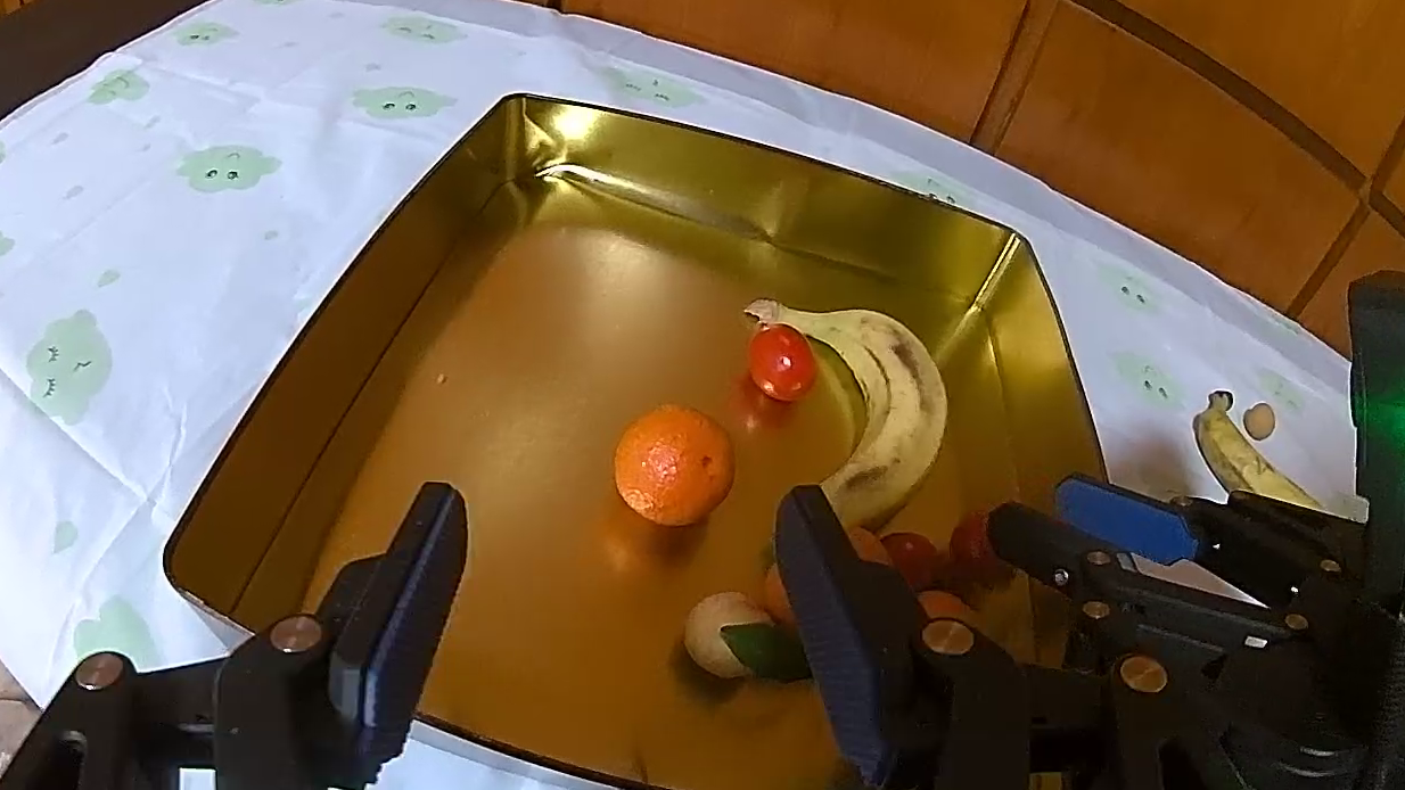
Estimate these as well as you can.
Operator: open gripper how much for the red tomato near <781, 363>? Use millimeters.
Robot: 27 millimeters
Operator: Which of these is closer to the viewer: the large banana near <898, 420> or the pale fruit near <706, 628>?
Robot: The pale fruit
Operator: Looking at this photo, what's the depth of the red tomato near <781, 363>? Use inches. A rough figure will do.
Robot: 10 inches
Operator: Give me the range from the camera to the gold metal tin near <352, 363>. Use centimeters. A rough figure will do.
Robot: 24 centimeters
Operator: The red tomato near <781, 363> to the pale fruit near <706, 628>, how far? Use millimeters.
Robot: 111 millimeters
